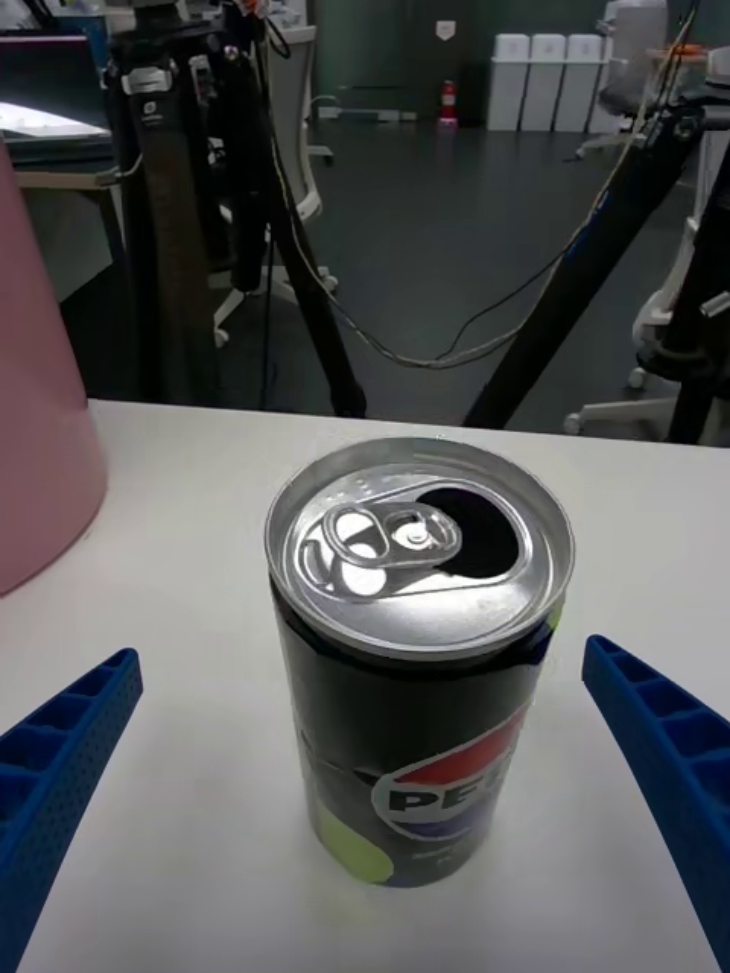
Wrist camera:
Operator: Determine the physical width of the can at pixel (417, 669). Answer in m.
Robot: My estimate is 0.047 m.
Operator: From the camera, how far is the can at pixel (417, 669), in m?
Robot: Maybe 0.086 m.
